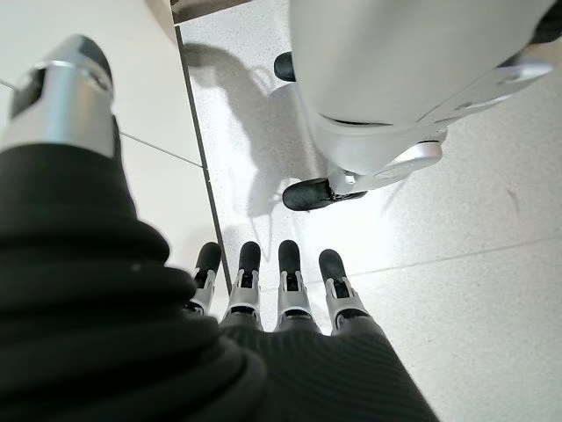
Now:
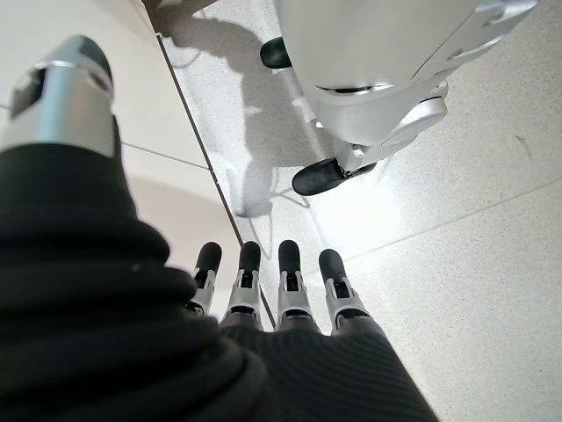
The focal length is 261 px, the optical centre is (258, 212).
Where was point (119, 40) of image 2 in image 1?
[133, 23]
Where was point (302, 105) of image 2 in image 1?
[305, 122]
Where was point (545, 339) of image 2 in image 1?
[503, 395]
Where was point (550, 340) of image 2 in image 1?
[507, 397]
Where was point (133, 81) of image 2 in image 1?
[139, 66]
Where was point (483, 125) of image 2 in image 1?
[477, 173]
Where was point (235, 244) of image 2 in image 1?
hidden
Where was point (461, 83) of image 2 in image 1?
[463, 129]
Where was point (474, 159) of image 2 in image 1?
[463, 205]
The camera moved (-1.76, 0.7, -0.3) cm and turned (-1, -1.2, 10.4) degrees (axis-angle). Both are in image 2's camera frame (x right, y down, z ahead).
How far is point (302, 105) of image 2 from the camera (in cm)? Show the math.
In image 1: (305, 122)
Lens distortion: small
Corrected for the turn = (305, 122) rotated by (1, 1.2, -10.4) degrees = (293, 109)
Shift in x = 293 - 302 = -9 px, too small to triangulate
Depth by eye ≈ 57.3 cm
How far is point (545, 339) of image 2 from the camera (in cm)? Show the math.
In image 1: (503, 395)
Lens distortion: too large to triangulate
Depth by eye ≈ 50.2 cm
